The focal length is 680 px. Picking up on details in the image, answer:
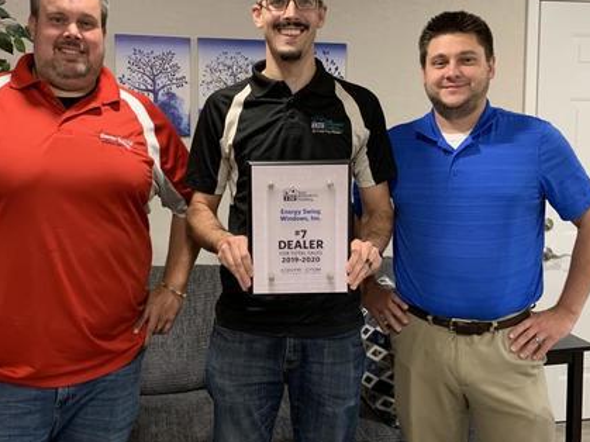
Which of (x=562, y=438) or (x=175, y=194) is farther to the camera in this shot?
(x=562, y=438)

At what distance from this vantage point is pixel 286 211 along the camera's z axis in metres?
1.60

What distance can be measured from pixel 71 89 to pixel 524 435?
1474mm

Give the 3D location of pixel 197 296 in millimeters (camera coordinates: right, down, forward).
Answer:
(-416, 321, 2903)

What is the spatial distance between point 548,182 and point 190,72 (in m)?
1.74

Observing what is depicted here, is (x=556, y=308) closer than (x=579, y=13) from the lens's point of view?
Yes

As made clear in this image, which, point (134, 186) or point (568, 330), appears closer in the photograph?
point (134, 186)

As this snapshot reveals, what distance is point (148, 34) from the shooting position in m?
2.98

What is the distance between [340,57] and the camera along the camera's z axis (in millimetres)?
3223

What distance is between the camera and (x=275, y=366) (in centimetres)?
171

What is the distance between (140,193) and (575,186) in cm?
116

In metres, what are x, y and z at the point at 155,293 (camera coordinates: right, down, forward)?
(-0.36, 0.19, 1.75)

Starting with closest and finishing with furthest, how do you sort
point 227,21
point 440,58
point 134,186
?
1. point 134,186
2. point 440,58
3. point 227,21

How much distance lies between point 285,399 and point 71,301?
131cm

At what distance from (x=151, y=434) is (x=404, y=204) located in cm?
117

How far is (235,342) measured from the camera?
1.69 m

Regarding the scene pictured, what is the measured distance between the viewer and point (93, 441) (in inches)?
63.7

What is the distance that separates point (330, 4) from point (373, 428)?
1.90 m

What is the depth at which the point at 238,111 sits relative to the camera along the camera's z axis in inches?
65.9

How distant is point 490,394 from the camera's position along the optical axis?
6.12 ft

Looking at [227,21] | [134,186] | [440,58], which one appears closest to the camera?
[134,186]

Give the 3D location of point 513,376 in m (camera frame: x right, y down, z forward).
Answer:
(0.59, 0.42, 1.87)

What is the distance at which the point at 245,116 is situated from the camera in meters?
1.67
